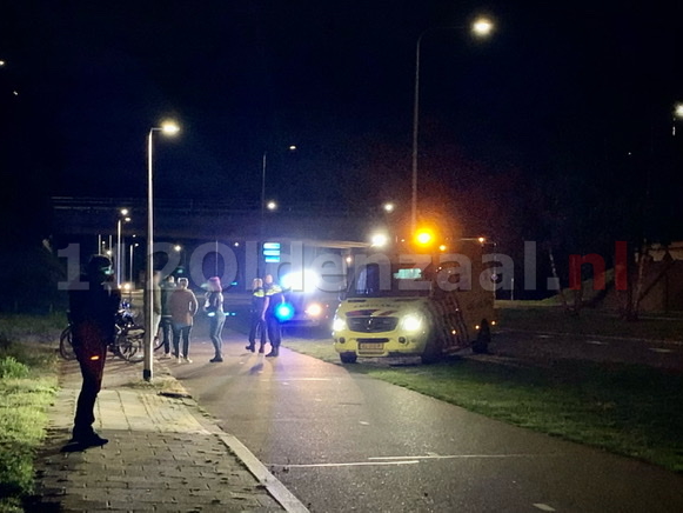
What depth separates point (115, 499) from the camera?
786cm

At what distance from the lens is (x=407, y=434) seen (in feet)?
39.0

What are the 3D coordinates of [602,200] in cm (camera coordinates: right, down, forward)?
(964, -206, 3772)

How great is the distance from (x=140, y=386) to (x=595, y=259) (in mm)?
36165

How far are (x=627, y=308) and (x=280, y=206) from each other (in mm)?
28320

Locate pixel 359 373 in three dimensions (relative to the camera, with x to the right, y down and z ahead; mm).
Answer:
(337, 2235, 19516)

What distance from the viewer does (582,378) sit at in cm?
1827

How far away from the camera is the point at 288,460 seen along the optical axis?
1027 centimetres

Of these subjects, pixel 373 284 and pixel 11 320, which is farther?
pixel 11 320

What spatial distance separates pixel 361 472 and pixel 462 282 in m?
13.5

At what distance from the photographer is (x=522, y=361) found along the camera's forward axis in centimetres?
2197

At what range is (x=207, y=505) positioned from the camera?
26.0ft

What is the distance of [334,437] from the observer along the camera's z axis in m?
11.7

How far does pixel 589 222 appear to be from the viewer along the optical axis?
127ft

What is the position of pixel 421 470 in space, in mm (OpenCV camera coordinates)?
(767, 2047, 9797)

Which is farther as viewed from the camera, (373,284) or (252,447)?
(373,284)

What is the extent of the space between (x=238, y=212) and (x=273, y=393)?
1871 inches

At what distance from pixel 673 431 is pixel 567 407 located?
2224 mm

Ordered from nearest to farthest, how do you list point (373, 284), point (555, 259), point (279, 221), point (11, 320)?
point (373, 284) → point (11, 320) → point (555, 259) → point (279, 221)

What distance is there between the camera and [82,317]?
33.4 feet

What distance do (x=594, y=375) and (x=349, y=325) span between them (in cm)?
516

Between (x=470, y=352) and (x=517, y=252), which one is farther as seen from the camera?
(x=517, y=252)

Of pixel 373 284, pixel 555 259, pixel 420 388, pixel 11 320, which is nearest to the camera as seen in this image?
pixel 420 388
